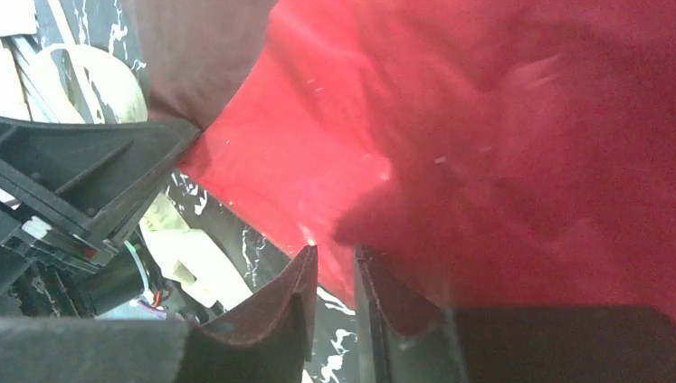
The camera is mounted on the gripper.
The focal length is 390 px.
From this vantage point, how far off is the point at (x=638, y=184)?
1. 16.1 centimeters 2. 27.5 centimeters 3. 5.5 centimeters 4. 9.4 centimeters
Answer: 4
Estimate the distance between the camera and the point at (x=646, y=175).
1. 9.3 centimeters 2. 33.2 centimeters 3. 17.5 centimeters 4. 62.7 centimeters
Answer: 1
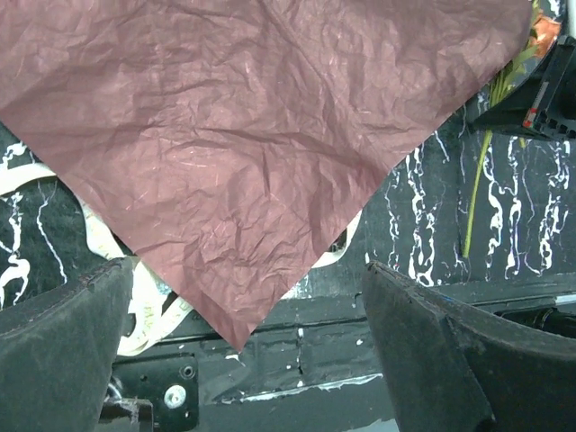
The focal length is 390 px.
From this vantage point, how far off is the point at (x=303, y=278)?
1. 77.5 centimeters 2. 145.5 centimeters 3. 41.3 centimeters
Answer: 3
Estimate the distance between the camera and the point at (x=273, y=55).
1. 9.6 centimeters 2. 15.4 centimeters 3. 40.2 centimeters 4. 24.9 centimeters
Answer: 3
